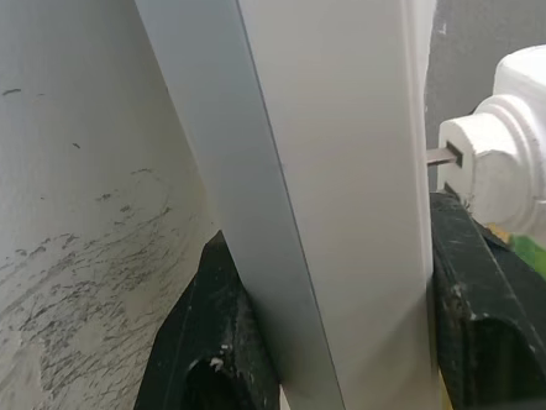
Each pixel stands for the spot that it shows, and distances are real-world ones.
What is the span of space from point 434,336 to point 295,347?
0.81 inches

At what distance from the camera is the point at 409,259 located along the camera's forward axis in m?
0.064

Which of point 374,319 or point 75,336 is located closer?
point 374,319

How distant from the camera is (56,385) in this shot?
4.11 inches

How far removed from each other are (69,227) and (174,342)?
0.045 metres

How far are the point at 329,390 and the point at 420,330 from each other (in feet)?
0.058

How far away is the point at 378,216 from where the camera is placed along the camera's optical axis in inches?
2.38

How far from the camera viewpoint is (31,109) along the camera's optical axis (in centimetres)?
8.7

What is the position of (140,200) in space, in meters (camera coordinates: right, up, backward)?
(-0.029, 0.001, -0.109)

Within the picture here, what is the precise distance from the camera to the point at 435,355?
0.072m

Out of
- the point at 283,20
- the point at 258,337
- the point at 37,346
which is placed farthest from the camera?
the point at 37,346

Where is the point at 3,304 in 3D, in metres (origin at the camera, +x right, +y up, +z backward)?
(-0.049, -0.018, -0.091)

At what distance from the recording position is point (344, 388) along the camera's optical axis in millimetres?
75

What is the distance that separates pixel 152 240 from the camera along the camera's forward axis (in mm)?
117

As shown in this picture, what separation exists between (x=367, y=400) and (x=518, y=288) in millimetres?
31

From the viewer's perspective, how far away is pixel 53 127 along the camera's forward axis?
0.091 meters

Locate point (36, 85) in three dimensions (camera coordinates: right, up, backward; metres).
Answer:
(-0.042, 0.021, -0.087)

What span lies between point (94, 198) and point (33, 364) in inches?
1.37

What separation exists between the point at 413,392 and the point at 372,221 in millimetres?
32

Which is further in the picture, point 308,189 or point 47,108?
point 47,108

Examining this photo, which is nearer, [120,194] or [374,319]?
[374,319]

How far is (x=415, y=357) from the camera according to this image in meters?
0.072

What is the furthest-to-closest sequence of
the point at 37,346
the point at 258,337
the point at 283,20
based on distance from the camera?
the point at 37,346 > the point at 258,337 > the point at 283,20
